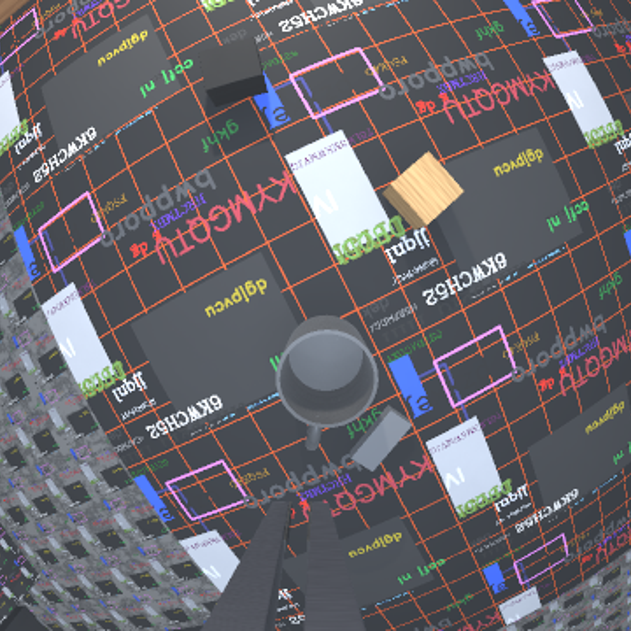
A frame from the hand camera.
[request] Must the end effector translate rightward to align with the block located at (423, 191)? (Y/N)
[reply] Y
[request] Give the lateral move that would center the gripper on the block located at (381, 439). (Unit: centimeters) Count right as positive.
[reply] 6.3
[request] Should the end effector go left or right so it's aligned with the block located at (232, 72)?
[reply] left
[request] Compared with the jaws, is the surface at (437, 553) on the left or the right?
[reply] right
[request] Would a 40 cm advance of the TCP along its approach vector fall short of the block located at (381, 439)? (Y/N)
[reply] N
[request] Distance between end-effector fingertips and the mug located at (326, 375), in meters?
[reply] 0.236
